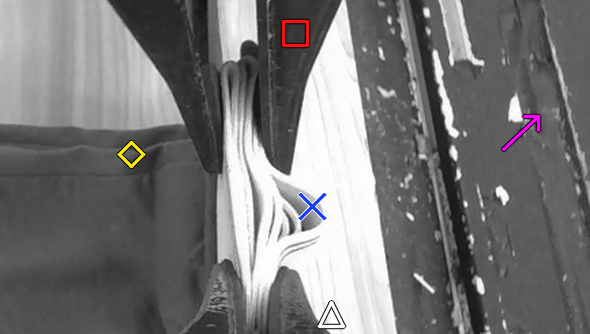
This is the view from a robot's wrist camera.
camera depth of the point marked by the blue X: 14.6 centimeters.
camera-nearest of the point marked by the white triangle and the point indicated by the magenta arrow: The point marked by the white triangle.
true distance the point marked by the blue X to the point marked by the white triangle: 9.4 centimeters.
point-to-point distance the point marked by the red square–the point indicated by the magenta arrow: 20.4 centimeters.
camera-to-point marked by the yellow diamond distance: 21.3 centimeters.
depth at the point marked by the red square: 11.4 centimeters.
